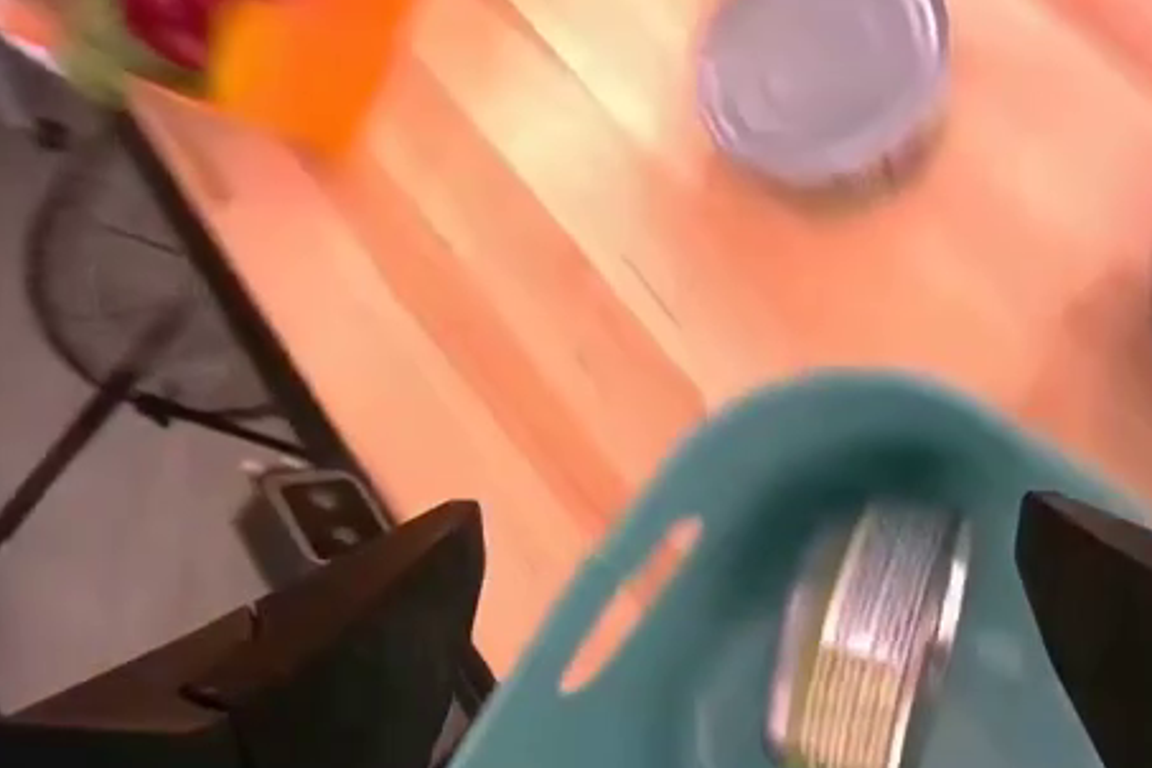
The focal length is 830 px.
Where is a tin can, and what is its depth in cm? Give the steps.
Location: (863, 649)
Edges: (784, 621), (943, 667)
Size in the image = √((943 - 784)² + (667 - 621)²) = 166 px
Real size ≈ 4.1 cm
Depth = focal length · real size / size in the image = 830 · 4.1 / 166 = 20.5 cm
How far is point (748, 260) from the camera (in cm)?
30.5
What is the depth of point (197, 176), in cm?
42.1
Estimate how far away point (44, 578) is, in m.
1.30
